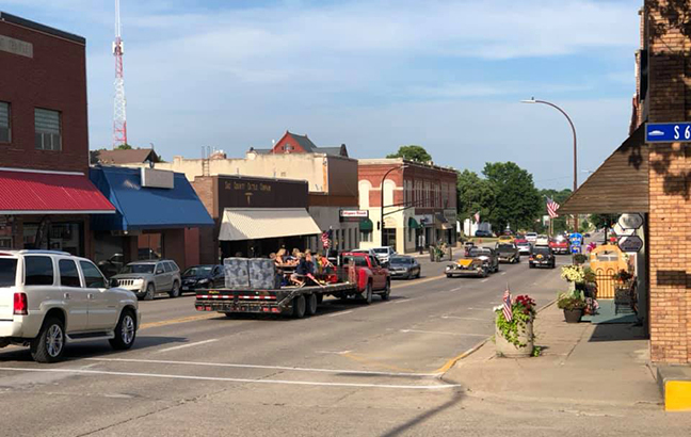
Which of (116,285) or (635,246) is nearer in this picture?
(635,246)

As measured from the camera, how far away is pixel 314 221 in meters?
71.1

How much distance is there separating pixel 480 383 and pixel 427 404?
2042 millimetres

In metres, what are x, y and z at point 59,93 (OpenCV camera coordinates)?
(-12.85, -5.62, 40.56)

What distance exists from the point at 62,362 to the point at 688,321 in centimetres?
1017

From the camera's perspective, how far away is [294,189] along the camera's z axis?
67.1 meters

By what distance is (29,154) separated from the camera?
125 feet

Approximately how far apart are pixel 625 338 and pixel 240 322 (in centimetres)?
1038

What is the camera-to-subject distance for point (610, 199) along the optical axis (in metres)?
15.5

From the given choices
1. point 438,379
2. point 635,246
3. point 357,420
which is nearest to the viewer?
point 357,420

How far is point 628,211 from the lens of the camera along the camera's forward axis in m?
15.0

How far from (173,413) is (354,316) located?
54.6 ft

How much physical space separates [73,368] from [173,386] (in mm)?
2488

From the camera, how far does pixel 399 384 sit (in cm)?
1416

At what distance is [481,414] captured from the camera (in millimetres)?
11398

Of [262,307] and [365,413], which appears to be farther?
[262,307]

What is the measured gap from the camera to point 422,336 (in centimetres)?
2222

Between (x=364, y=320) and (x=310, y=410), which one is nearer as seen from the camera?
(x=310, y=410)

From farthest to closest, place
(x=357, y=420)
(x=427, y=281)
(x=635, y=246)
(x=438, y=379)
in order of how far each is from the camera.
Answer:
1. (x=427, y=281)
2. (x=635, y=246)
3. (x=438, y=379)
4. (x=357, y=420)

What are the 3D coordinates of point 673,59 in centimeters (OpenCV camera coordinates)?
(505, -246, 1393)

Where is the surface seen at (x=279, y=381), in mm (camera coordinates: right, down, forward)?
(-1019, 2527, 14047)

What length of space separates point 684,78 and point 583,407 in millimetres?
5549

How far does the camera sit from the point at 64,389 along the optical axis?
12.5 meters
